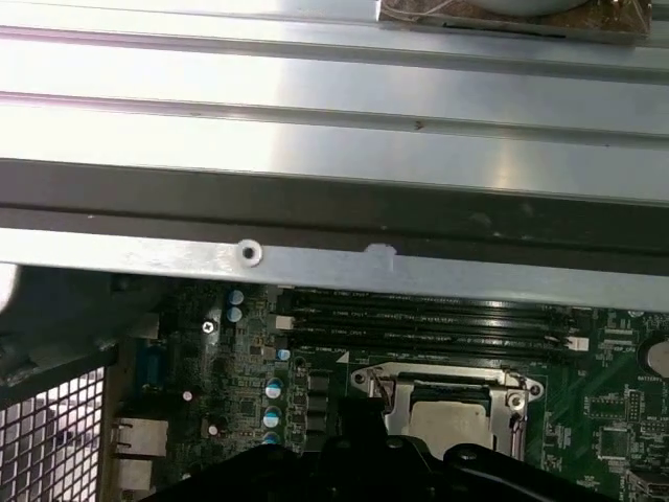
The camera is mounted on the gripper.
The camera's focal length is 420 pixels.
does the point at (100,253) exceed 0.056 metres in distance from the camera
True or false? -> true
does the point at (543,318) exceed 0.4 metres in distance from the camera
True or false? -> false
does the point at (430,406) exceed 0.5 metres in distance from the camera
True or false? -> false
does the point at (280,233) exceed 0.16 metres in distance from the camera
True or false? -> false
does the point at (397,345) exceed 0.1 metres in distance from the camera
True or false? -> true
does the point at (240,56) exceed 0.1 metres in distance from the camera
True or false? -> true
